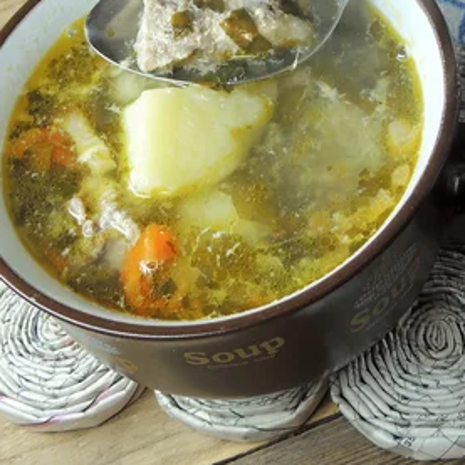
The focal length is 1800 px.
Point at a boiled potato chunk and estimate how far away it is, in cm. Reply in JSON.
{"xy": [192, 135], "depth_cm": 45.9}
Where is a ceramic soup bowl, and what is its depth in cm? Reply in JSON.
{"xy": [306, 311], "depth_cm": 40.9}
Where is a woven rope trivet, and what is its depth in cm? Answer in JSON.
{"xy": [450, 366], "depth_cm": 46.1}
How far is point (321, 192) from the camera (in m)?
0.451
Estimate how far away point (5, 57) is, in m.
0.473
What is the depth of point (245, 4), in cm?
47.5
